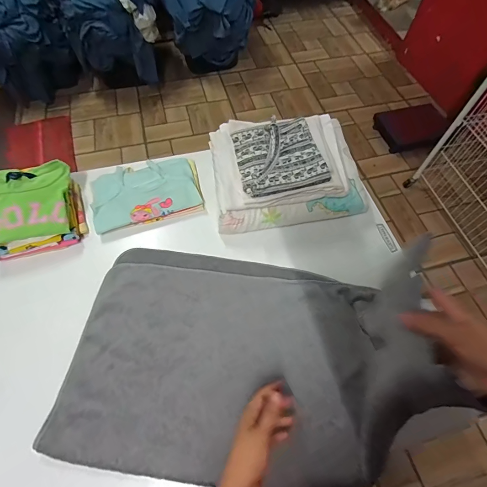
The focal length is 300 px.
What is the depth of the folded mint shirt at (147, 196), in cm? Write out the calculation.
Endpoints: (90, 206), (199, 180)
Actual size ≈ 26.6 cm
Apparent size = √((199 - 90)² + (206 - 180)²) = 112 px
Depth = focal length × actual size / apparent size = 300 × 26.6 / 112 = 71.2 cm
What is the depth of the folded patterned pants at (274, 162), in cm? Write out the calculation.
Endpoints: (238, 171), (321, 153)
Actual size ≈ 17.9 cm
Apparent size = √((321 - 238)² + (171 - 153)²) = 85 px
Depth = focal length × actual size / apparent size = 300 × 17.9 / 85 = 63.2 cm
